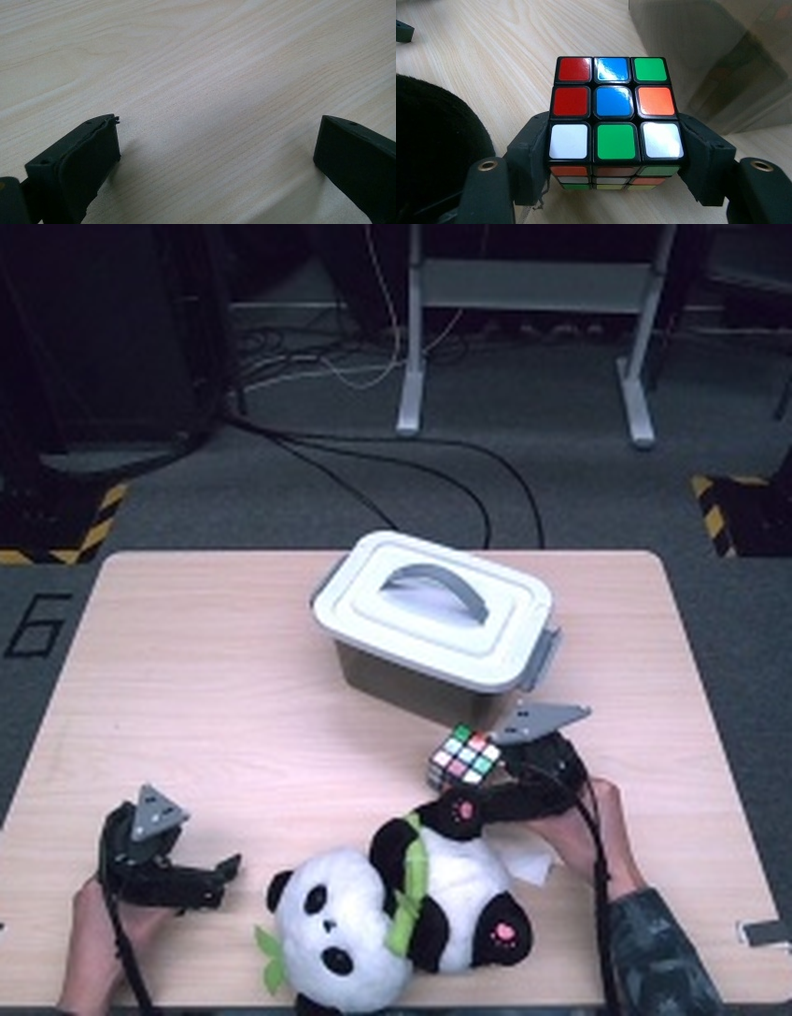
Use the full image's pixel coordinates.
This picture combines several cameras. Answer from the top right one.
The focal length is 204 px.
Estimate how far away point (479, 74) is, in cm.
20.2
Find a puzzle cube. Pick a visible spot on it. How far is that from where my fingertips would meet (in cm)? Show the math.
Where the fingertips would meet: at (609, 123), depth ≈ 11.2 cm
Puzzle cube: at (614, 112), depth ≈ 7.6 cm
Forward = object depth - fingertip depth = 7.6 - 11.2 = -3.6 cm
Right of the fingertips ≈ -0.1 cm
Down from the fingertips ≈ -0.6 cm
Total distance = sqrt(forward^2 + right^2 + down^2) = sqrt((-3.6)^2 + (-0.1)^2 + (-0.6)^2) = 3.7 cm
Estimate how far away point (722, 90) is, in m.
0.12
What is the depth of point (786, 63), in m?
0.09
